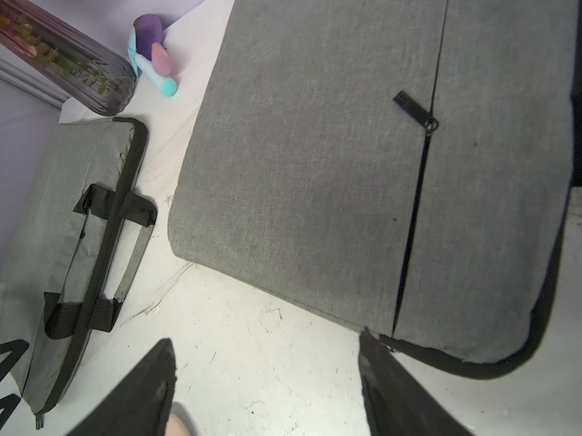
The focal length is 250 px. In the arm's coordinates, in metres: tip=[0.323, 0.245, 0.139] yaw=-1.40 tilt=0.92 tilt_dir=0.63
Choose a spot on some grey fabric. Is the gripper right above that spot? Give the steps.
Grey fabric: pixel (291, 206)
Where the gripper would land: (343, 327)
Error right in the picture ≈ -0.023 m
Error up in the picture ≈ 0.085 m
Picture right, in the arm's axes = (cos(yaw), sin(yaw)) = (cos(-1.40), sin(-1.40)) = (0.170, -0.985)
Picture up, in the arm's axes = (-sin(yaw), cos(yaw)) = (0.985, 0.170)
Move = error right × picture right + error up × picture up = -0.023 × (0.170, -0.985) + 0.085 × (0.985, 0.170) = (0.080, 0.037) m
New position = tip + move = (0.323, 0.245) + (0.080, 0.037) = (0.403, 0.282) m
Distance to move = √(0.080² + 0.037²) = 0.088 m
Lined up (within 0.02 m)? 0.088 ≥ 0.02, so no
